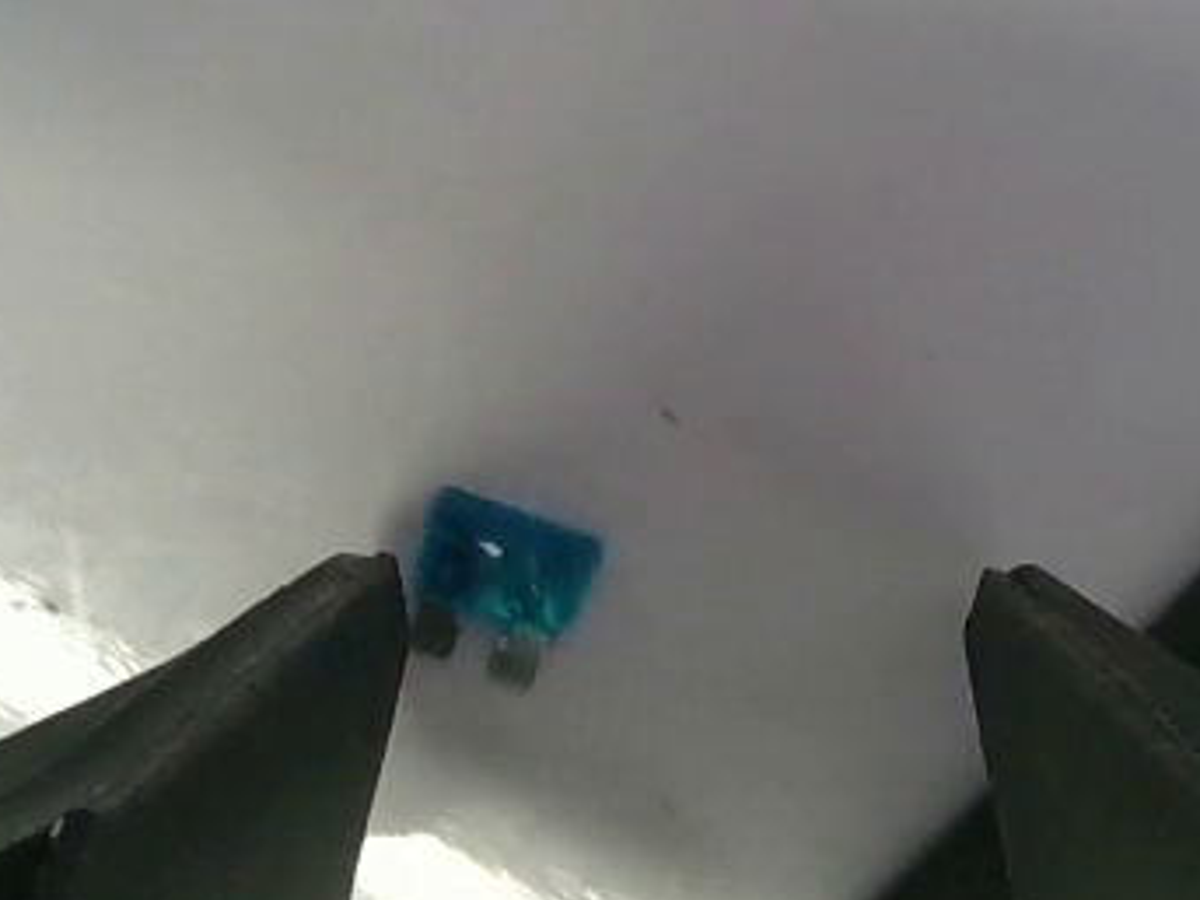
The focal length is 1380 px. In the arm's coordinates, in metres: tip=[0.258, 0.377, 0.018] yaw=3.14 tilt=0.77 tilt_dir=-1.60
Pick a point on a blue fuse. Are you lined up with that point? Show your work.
Blue fuse: at (512, 572)
Where the gripper would land if lowered vertically: (661, 584)
Gap right in the image ≈ -0.016 m
Gap up in the image ≈ 0.002 m
Image right, in the arm's axes = (cos(yaw), sin(yaw)) = (cos(3.14), sin(3.14)) = (-1.000, 0.002)
Image up, in the arm's axes = (-sin(yaw), cos(yaw)) = (-0.002, -1.000)
Move = gap right * image right + gap up * image up = -0.016 * (-1.000, 0.002) + 0.002 * (-0.002, -1.000) = (0.016, -0.002) m
New position = tip + move = (0.258, 0.377) + (0.016, -0.002) = (0.274, 0.375) m
Length of the move = sqrt(0.016^2 + (-0.002)^2) = 0.016 m
Lined up (within 0.02 m)? 0.016 < 0.02, so yes
